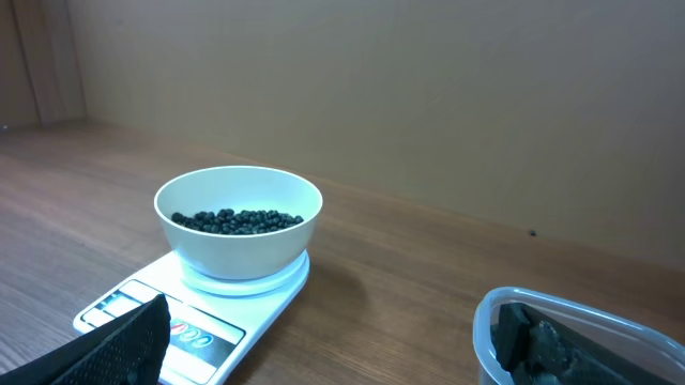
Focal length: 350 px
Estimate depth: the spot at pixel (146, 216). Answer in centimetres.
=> 49.6 centimetres
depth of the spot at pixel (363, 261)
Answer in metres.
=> 0.452 metres
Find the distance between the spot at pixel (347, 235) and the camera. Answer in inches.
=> 20.0 inches
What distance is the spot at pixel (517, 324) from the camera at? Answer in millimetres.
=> 89 millimetres
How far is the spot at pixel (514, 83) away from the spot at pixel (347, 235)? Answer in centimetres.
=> 33.6 centimetres
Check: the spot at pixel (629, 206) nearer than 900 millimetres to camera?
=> yep
